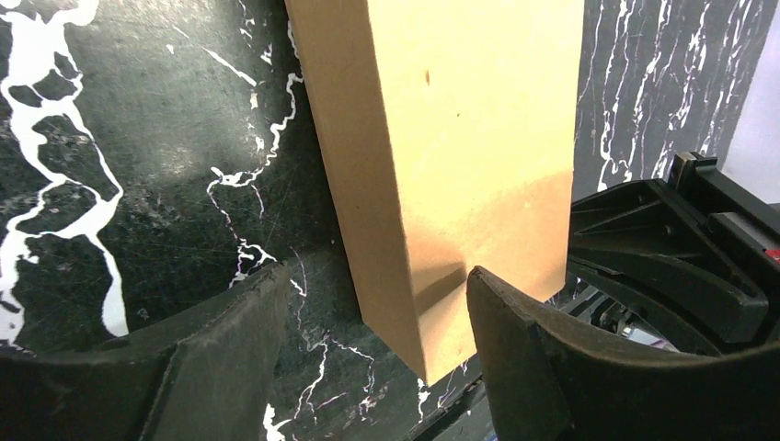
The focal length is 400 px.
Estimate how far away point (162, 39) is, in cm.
11.3
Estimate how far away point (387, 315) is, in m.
0.166
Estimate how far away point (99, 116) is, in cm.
10.9
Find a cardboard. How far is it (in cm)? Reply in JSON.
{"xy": [440, 77], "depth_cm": 11.4}
